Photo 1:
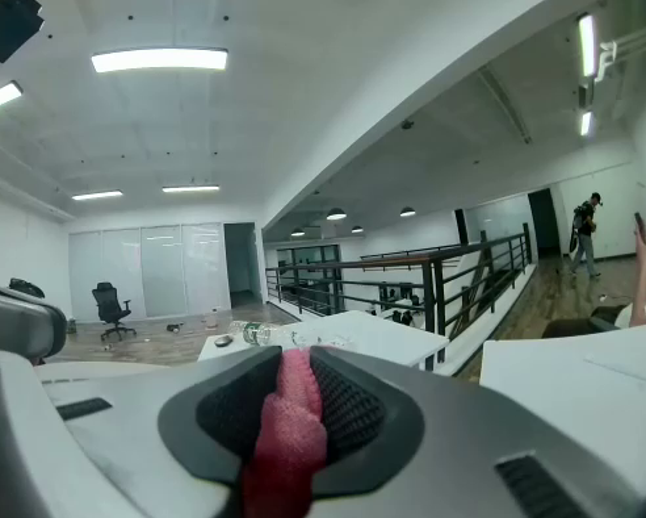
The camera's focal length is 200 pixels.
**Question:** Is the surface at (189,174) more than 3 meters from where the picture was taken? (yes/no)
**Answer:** yes

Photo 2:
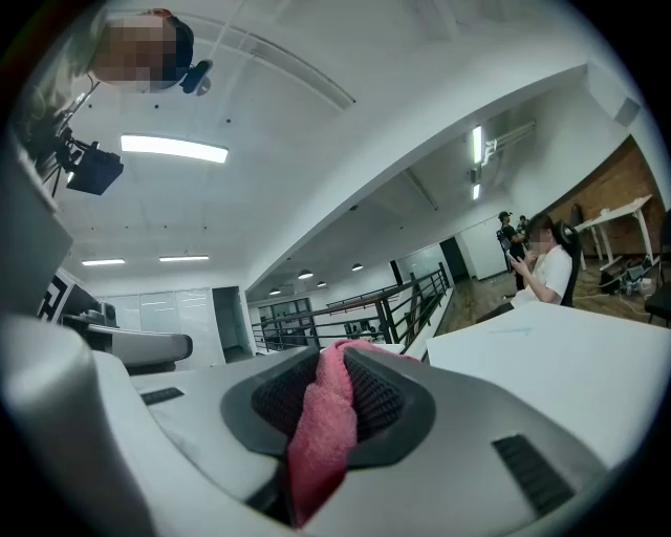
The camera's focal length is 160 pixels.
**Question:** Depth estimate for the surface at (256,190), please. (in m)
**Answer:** ~2.82 meters

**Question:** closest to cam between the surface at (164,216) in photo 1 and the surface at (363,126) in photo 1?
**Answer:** the surface at (363,126) in photo 1

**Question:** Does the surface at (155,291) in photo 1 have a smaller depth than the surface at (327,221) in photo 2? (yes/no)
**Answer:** no

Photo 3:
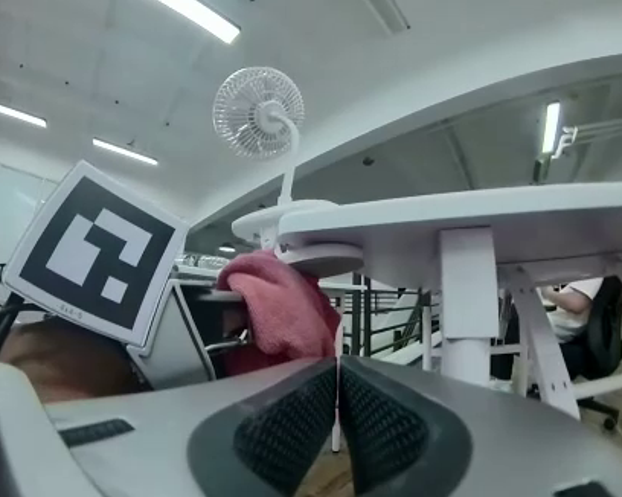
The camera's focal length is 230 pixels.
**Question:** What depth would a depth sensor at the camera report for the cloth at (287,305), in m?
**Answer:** ~0.15 meters

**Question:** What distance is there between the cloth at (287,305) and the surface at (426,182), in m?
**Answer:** ~5.24 meters

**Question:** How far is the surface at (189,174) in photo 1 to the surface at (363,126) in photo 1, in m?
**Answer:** ~4.50 meters

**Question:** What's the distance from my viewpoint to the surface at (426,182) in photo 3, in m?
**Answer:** ~4.50 meters

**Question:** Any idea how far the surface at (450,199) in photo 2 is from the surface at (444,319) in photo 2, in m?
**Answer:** ~4.20 meters

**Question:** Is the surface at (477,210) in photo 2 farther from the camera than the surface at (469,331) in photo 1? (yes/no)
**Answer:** yes

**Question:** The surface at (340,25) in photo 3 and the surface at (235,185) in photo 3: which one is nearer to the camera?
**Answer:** the surface at (340,25) in photo 3

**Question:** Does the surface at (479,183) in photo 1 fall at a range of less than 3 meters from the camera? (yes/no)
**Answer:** no

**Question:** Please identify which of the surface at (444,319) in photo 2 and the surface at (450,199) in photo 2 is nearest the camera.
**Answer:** the surface at (444,319) in photo 2

